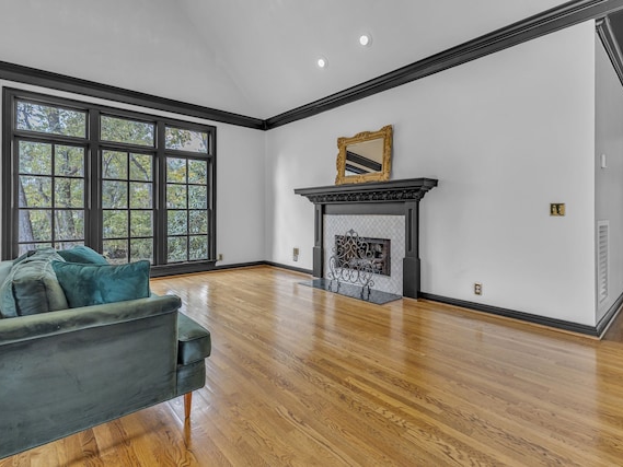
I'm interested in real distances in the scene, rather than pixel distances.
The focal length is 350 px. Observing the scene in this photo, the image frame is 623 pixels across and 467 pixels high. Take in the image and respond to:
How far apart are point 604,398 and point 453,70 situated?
344 cm

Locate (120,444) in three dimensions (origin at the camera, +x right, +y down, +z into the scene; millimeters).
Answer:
(-873, 969, 1600)

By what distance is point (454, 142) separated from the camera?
3968mm

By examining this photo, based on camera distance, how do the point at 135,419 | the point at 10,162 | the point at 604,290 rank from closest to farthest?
the point at 135,419 → the point at 604,290 → the point at 10,162

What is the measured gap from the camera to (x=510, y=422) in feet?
5.79

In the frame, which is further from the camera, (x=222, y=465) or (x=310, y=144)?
(x=310, y=144)

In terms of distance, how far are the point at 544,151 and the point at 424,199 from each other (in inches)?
52.6

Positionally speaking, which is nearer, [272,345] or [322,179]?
[272,345]

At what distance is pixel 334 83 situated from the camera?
523 centimetres

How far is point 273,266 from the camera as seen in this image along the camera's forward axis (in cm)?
684

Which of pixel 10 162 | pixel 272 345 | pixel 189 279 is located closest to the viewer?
pixel 272 345

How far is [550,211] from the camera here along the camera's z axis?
325cm

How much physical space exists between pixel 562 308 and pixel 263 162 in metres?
5.44

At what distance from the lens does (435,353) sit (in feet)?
8.65

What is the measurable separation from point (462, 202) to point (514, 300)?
45.0 inches

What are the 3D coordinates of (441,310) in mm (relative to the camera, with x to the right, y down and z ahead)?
(1433, 842, 3832)

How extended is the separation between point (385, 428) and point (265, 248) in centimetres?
553

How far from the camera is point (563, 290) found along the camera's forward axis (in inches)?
125

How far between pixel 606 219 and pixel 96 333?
4.29 metres

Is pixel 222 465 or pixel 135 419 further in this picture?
pixel 135 419

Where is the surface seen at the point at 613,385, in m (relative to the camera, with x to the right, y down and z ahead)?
(1.87, 0.94, 2.16)

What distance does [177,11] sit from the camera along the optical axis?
5.53m

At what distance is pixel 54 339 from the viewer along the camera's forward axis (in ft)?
4.46
